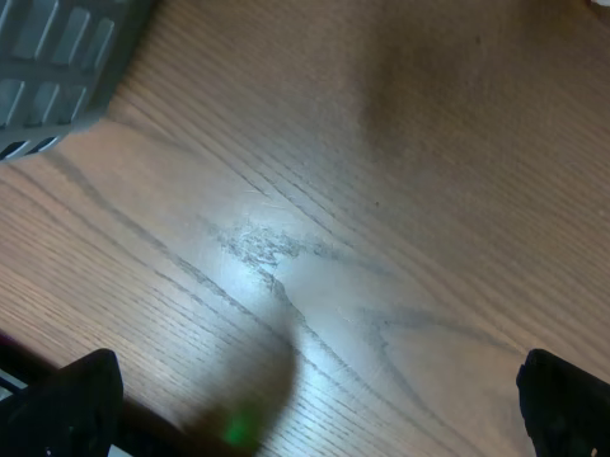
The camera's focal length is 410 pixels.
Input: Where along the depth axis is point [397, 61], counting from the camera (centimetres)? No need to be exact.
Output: Approximately 23 centimetres
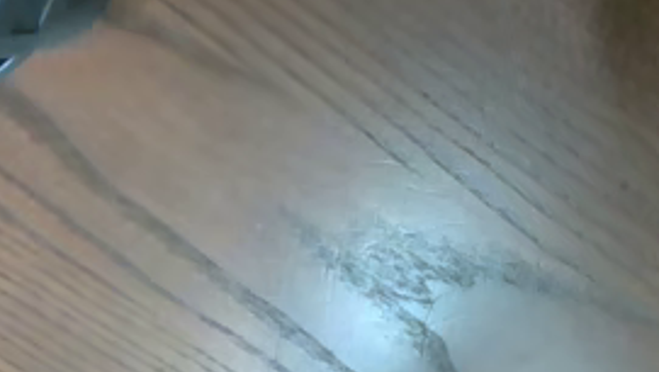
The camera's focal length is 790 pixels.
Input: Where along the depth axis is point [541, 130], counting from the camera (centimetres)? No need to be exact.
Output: Approximately 24 centimetres
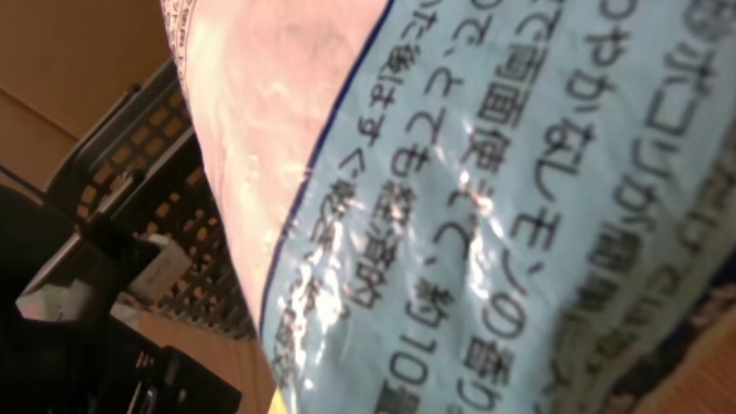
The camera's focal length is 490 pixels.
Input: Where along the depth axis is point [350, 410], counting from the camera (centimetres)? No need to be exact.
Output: Approximately 7 centimetres
